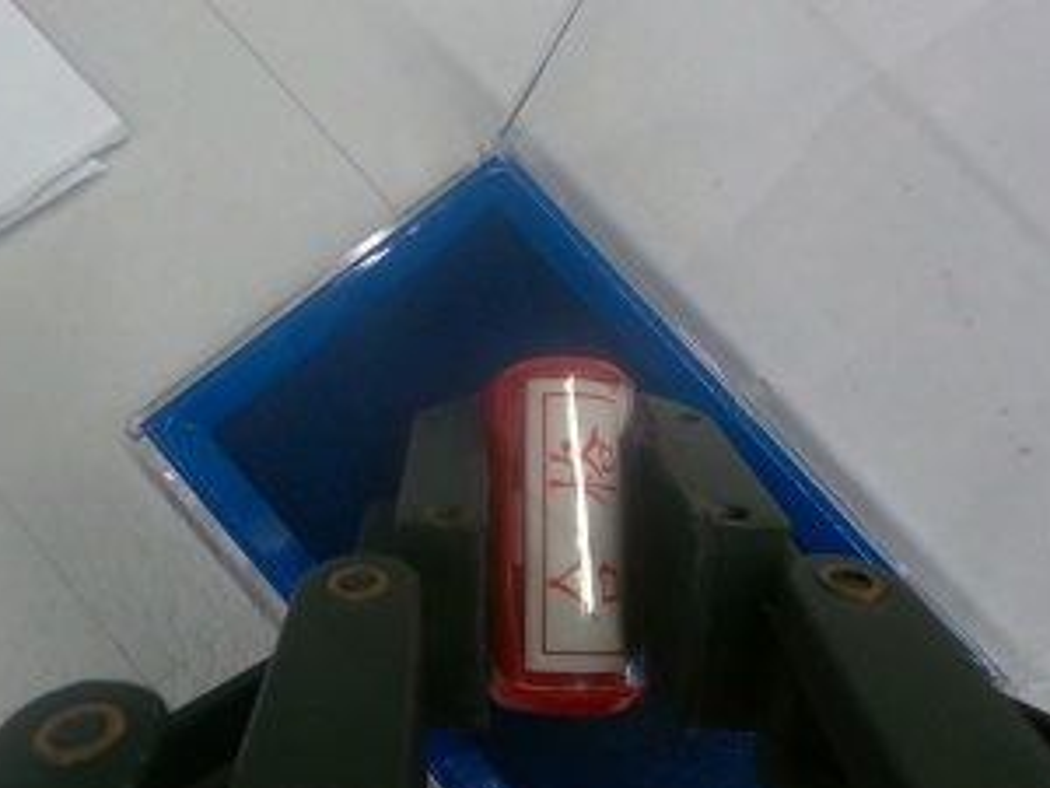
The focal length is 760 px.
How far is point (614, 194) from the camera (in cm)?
16.3
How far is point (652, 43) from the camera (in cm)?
17.3
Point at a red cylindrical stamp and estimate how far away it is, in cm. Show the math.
Pixel: (558, 401)
Edge pixels: (558, 358), (567, 712)
Apparent size = sqrt((567 - 558)**2 + (712 - 358)**2) = 354 px
True size ~ 4.4 cm
Depth = focal length * true size / apparent size = 760 * 4.4 / 354 = 9.4 cm
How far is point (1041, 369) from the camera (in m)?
0.17
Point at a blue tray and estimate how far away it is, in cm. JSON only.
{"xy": [481, 288], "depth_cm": 13.8}
